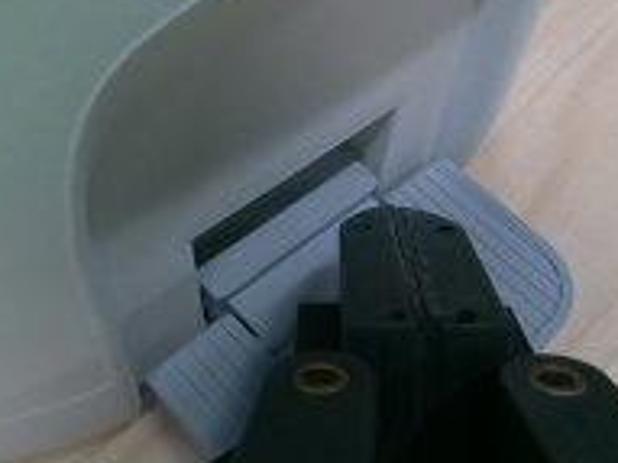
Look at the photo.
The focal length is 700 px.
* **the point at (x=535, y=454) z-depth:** 0.06 metres
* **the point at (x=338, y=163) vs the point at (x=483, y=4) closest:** the point at (x=483, y=4)
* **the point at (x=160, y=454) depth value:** 0.11 metres
